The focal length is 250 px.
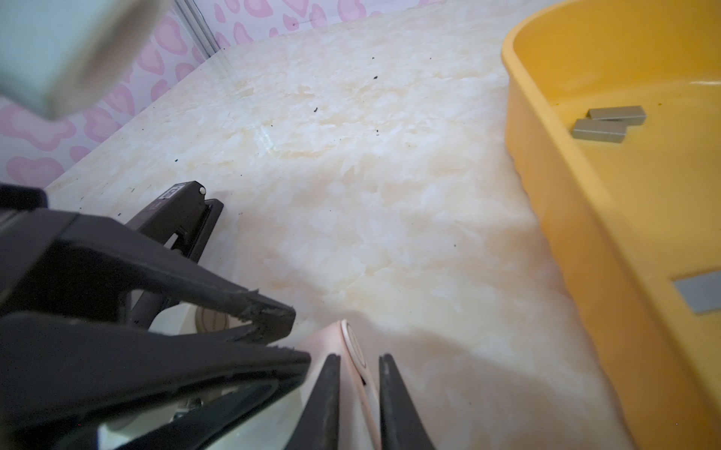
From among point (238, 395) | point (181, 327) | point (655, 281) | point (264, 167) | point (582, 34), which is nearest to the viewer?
point (655, 281)

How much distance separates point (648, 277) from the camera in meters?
0.062

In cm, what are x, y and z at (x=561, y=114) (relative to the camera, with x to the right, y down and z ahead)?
(14.9, -7.6, 18.5)

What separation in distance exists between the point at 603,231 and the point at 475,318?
70 mm

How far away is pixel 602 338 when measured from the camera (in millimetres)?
95

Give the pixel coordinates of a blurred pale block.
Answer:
[58, 50]

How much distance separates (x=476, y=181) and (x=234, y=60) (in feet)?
1.848

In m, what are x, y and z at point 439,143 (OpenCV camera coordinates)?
(0.067, -0.064, 0.209)

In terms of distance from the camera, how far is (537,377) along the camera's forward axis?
0.108 metres

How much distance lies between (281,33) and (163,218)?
56.1 cm

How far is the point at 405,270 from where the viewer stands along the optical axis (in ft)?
0.500

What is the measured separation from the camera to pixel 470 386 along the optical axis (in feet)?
0.367

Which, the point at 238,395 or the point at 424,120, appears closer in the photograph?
the point at 238,395

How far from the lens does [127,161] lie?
1.204 ft

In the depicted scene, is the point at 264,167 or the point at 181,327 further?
the point at 264,167

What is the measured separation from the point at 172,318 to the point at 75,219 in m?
0.079

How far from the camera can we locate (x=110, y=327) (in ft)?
0.197

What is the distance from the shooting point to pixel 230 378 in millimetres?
74
